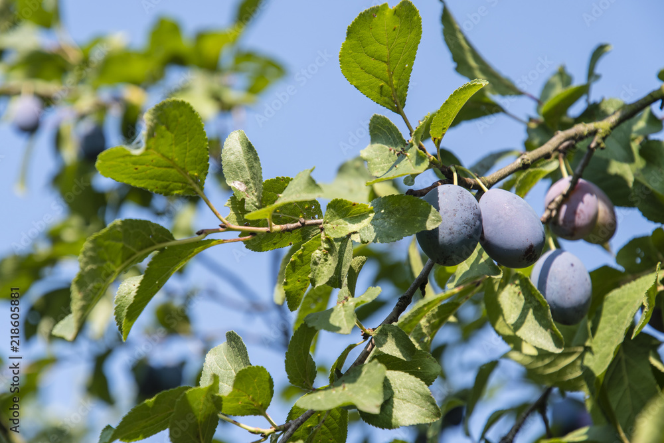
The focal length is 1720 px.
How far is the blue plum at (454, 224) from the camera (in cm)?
80.0
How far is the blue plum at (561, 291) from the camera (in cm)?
88.1
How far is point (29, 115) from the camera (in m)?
2.072
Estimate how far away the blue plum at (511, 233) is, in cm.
82.6
